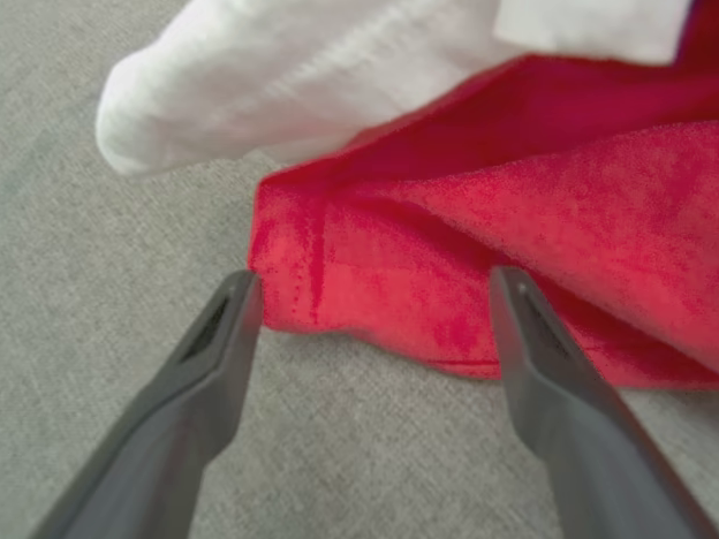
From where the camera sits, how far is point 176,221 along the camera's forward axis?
17.7cm

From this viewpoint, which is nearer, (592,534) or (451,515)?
(592,534)

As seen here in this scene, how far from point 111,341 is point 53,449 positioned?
0.100ft

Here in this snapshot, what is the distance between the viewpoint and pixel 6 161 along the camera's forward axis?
219 millimetres

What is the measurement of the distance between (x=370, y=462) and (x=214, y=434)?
0.049 m

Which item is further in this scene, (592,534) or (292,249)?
(292,249)

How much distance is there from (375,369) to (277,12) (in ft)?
0.263

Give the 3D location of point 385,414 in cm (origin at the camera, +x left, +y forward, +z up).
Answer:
(-0.6, 12.9, -3.2)

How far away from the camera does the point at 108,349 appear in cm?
15.8

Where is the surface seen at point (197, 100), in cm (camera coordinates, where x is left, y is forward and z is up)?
(3.1, 10.9, 3.3)

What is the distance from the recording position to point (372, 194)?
0.436 feet

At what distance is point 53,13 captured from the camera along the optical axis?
278 mm

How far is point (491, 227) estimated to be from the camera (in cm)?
11.4

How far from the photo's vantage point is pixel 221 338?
0.295ft

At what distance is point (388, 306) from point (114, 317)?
85 millimetres

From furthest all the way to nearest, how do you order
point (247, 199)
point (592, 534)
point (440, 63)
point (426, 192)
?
point (247, 199) > point (426, 192) > point (440, 63) > point (592, 534)

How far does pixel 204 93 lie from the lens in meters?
0.107

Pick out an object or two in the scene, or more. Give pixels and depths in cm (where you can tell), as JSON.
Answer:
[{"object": "garment", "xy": [653, 196]}, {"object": "white sleeve", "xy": [331, 35], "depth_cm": 9.6}]
